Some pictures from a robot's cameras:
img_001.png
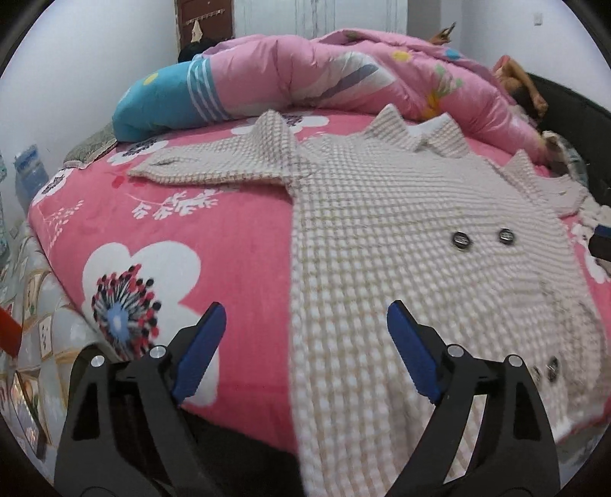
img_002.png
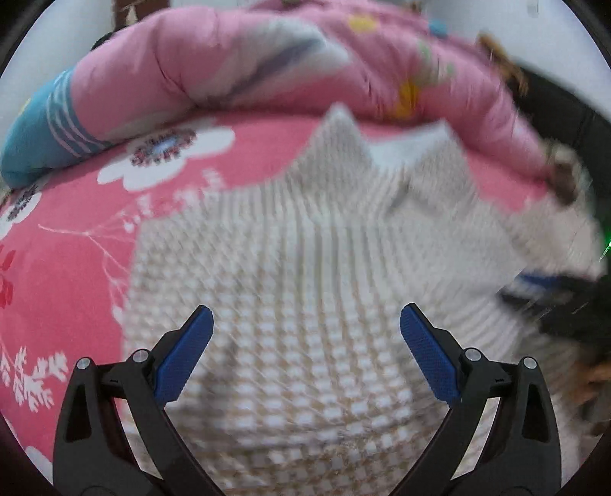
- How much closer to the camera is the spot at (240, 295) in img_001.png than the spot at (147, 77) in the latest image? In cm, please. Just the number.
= 5.4
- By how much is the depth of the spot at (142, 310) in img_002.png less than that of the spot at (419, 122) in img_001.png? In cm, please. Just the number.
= 47.0
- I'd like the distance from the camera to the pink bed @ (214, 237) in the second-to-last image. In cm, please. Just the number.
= 25.2
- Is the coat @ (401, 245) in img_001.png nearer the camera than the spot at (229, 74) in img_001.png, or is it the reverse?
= coat @ (401, 245) in img_001.png
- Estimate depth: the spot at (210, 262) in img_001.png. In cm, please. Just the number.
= 22.7
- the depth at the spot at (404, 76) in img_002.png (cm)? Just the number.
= 34.4
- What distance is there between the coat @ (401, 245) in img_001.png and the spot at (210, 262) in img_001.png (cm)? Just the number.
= 20.0
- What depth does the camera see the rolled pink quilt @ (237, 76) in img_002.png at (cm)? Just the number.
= 33.6
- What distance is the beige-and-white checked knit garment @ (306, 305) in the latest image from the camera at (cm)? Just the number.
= 14.9
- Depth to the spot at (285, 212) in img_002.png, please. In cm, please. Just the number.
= 20.7
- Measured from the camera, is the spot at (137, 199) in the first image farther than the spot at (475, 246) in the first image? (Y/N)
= Y
